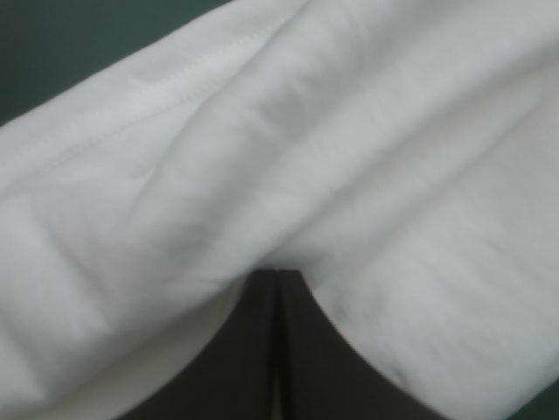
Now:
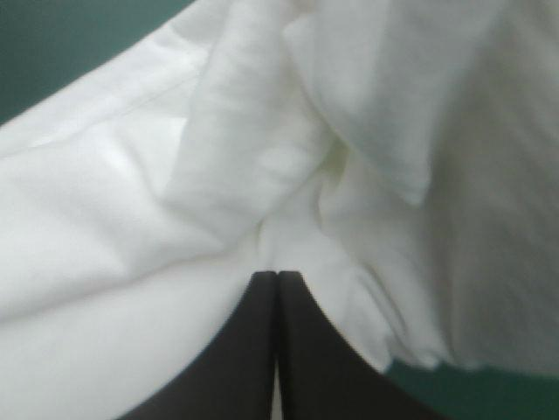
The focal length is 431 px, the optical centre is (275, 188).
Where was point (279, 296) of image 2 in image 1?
on the gripper
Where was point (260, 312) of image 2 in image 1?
on the gripper
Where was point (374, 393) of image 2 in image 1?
on the gripper
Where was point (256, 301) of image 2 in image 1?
on the gripper
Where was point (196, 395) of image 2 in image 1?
on the gripper
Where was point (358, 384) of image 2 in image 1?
on the gripper
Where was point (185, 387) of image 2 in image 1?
on the gripper
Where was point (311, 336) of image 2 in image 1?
on the gripper
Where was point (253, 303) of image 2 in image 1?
on the gripper
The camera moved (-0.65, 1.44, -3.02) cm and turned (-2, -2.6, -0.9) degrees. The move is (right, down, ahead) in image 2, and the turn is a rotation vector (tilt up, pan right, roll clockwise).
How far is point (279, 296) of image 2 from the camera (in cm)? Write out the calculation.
Match in image 1: it moves with the camera, so can't triangulate
Depth by eye ~ 10.0 cm
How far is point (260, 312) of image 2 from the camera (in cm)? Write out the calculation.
Match in image 1: it moves with the camera, so can't triangulate
Depth by eye ~ 9.2 cm
